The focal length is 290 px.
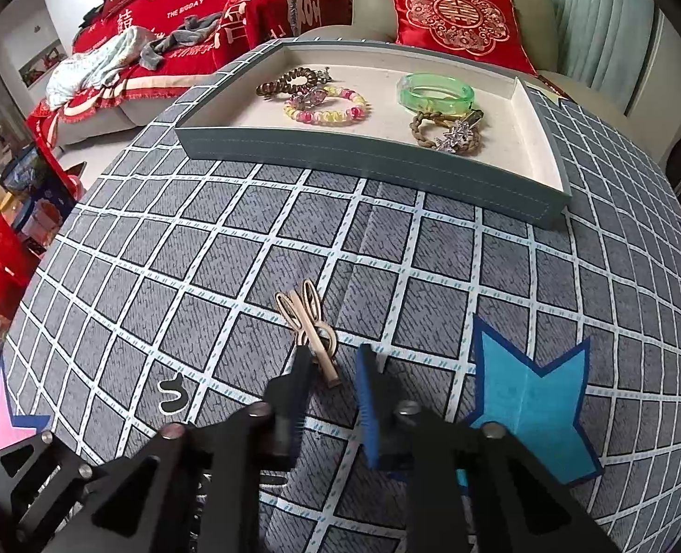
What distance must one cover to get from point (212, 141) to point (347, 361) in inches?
7.12

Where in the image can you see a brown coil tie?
[292, 80]

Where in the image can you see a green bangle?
(434,92)

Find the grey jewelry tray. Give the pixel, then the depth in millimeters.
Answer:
[371, 157], 162 millimeters

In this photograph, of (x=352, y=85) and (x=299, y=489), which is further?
(x=352, y=85)

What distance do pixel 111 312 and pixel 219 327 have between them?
91 mm

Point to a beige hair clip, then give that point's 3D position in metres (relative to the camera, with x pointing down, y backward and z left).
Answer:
[309, 326], at (0.024, -0.134, 0.015)

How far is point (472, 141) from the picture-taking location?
0.18 m

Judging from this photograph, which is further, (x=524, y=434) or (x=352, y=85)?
(x=352, y=85)

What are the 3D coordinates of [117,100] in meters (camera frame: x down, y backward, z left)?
(-0.864, -0.856, 1.058)

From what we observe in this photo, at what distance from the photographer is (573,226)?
0.521 ft

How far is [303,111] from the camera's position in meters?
0.21

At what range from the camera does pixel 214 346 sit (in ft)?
0.44

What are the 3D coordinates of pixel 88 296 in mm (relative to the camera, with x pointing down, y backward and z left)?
(14, -154, 192)

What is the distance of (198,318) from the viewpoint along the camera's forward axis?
141 mm

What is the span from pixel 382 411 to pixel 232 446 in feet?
0.15

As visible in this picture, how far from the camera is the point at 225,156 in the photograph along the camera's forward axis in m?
0.20

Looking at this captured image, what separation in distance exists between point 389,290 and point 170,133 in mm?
286

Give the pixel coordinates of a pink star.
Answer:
(11, 426)

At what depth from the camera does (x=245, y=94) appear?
0.798 ft

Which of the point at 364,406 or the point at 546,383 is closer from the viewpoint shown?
the point at 364,406

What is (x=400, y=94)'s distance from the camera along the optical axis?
21.4 cm

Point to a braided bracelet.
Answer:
(448, 131)
